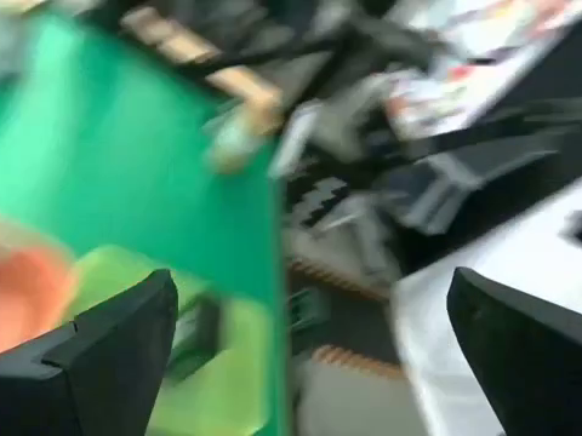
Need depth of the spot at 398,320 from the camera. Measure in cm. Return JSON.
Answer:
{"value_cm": 236.6}
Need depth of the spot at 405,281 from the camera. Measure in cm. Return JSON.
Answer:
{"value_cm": 249.8}
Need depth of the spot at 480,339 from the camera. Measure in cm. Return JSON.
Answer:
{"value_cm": 9.1}
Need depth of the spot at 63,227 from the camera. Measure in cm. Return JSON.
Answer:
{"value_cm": 40.5}
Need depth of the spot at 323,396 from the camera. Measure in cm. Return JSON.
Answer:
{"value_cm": 162.8}
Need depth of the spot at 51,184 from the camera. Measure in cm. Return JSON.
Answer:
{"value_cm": 42.8}
